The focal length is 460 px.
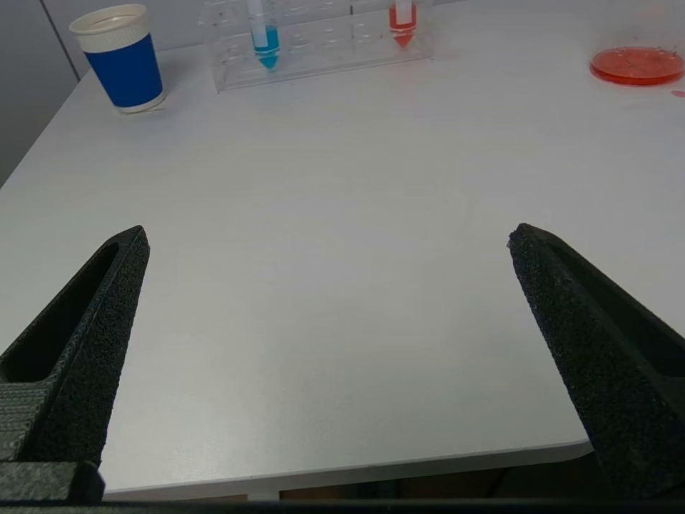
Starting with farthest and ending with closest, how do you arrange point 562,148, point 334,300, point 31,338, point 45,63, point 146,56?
point 45,63 → point 146,56 → point 562,148 → point 334,300 → point 31,338

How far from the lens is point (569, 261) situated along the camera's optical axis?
0.348ft

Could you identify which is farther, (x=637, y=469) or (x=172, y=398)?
(x=172, y=398)

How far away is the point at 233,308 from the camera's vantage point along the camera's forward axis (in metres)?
0.276

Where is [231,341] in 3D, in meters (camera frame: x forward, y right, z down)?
(0.258, -0.064, 0.048)

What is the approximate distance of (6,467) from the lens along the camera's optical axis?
56 mm

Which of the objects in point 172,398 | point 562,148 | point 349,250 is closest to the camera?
point 172,398

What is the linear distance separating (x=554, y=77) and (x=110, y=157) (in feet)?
1.425

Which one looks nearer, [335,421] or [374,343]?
[335,421]

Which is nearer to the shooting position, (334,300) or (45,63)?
(334,300)

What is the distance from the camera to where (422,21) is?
515 mm

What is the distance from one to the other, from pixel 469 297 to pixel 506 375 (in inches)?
2.00

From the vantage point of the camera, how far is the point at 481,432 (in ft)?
0.703

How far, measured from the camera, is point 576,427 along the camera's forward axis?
214 millimetres

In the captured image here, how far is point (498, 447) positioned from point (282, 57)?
17.68 inches

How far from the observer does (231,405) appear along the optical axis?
0.230 m

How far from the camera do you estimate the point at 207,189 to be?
368mm

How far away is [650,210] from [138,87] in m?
0.469

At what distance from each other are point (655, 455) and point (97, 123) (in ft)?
1.799

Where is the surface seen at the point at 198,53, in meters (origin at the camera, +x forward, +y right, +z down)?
(0.615, -0.199, -0.282)

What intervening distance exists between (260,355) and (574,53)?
453mm

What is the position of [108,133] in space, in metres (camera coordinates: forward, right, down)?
(0.462, -0.248, -0.131)

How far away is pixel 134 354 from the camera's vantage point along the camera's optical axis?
10.05 inches
